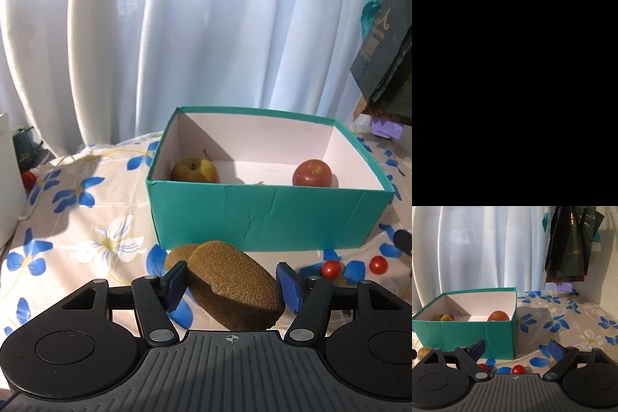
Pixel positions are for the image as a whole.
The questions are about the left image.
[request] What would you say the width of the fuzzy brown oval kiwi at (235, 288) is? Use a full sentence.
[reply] A grasp on the fuzzy brown oval kiwi at (235, 288) requires a jaw opening of about 41 millimeters.
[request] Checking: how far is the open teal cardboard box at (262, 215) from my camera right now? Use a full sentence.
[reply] From the viewpoint of this photo, the open teal cardboard box at (262, 215) is 244 millimeters away.
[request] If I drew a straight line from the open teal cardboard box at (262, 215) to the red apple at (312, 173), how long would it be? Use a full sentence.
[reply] The estimated distance from the red apple at (312, 173) to the open teal cardboard box at (262, 215) is 150 millimeters.
